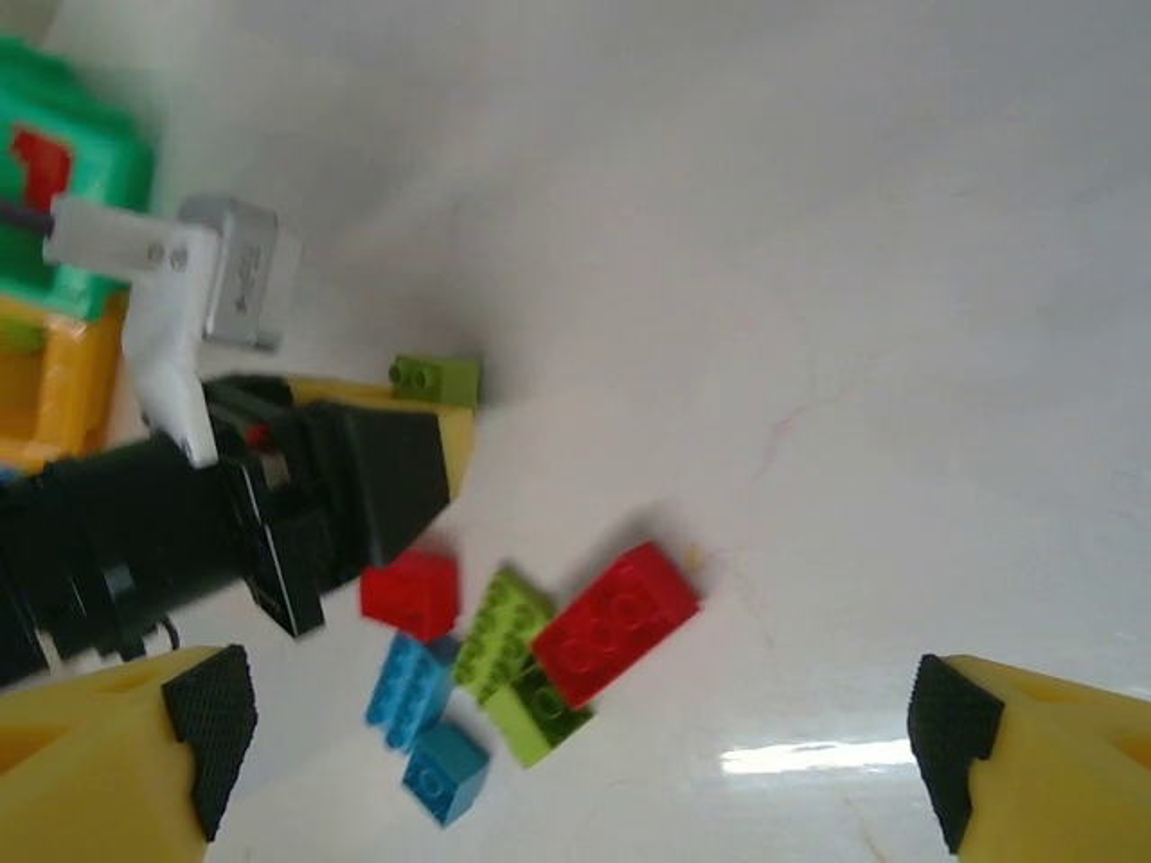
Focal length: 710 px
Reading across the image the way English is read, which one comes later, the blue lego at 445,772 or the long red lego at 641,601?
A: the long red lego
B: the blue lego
A
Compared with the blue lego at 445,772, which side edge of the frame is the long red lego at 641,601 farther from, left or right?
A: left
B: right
A
